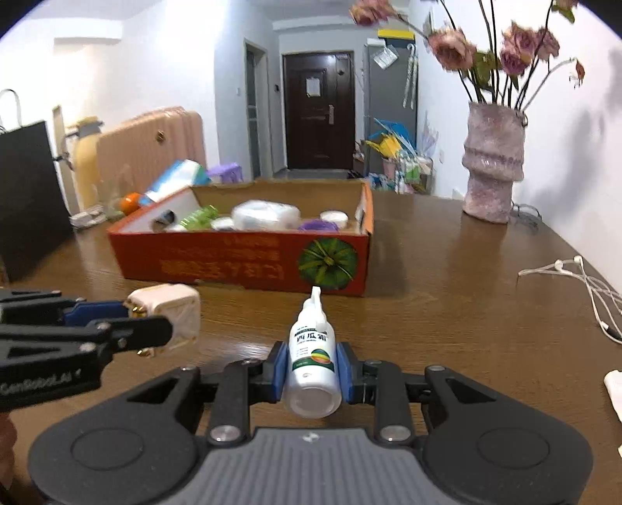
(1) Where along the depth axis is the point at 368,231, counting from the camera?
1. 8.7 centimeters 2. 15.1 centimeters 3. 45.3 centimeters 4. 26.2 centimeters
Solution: 4.
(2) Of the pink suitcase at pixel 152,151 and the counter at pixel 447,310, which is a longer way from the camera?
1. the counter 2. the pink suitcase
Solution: 2.
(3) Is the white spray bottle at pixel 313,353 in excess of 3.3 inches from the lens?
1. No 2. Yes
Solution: 2.
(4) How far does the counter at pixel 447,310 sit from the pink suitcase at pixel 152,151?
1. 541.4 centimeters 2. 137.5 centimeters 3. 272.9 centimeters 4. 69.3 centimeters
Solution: 4.
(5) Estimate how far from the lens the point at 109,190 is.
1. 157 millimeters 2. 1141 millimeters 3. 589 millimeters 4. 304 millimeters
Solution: 3.
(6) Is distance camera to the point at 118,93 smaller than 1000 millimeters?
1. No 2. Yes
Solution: 1.
